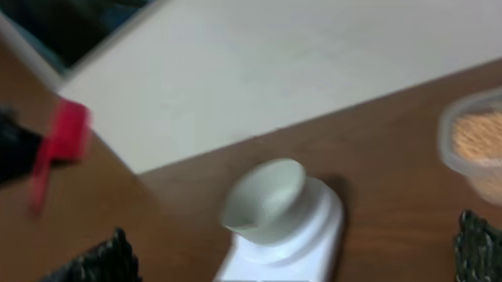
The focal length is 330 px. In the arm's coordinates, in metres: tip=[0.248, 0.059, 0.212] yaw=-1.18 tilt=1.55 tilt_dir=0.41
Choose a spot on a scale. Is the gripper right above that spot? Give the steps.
Scale: pixel (273, 278)
Spot straight below the gripper: below the image
Error right in the image ≈ -0.133 m
Error up in the image ≈ 0.195 m
Image right, in the arm's axes = (cos(yaw), sin(yaw)) = (cos(-1.18), sin(-1.18)) = (0.381, -0.925)
Image up, in the arm's axes = (-sin(yaw), cos(yaw)) = (0.925, 0.381)
Move = error right × image right + error up × image up = -0.133 × (0.381, -0.925) + 0.195 × (0.925, 0.381) = (0.130, 0.197) m
Target = tip + move = (0.248, 0.059) + (0.130, 0.197) = (0.378, 0.256) m
Length of the move = √(0.130² + 0.197²) = 0.236 m
Lined up (within 0.02 m)? 0.236 ≥ 0.02, so no
